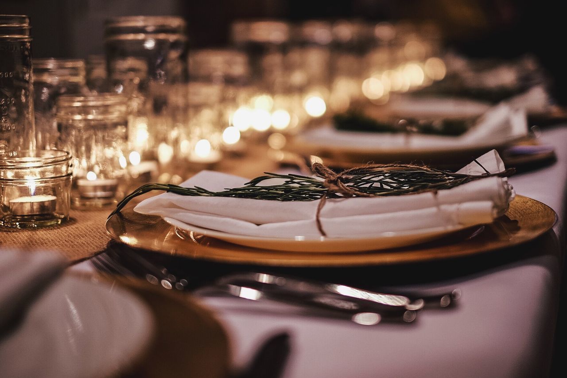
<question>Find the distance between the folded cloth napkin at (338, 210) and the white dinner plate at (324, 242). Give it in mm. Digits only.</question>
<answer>43</answer>
